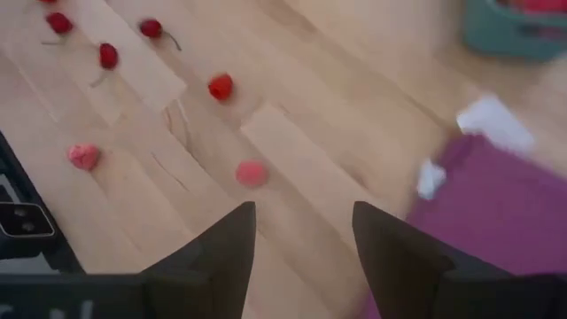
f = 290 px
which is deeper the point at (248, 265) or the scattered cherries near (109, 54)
That's the scattered cherries near (109, 54).
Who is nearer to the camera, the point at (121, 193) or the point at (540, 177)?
Should be the point at (540, 177).
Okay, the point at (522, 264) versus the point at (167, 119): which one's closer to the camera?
The point at (522, 264) is nearer.
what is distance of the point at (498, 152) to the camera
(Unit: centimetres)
Somewhere near 22.8 centimetres.
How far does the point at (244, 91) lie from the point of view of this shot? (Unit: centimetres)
About 29.9 centimetres.
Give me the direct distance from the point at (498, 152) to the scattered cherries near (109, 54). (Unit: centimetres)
~40.7 centimetres
